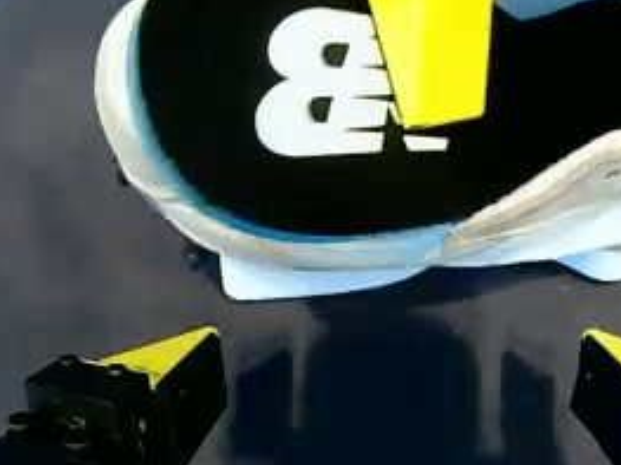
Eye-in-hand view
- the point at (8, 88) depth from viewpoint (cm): 25.5
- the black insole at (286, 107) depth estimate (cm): 9.3
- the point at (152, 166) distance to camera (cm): 10.8
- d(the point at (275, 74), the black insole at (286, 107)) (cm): 0.7
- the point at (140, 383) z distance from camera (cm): 8.2
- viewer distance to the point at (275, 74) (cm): 9.2
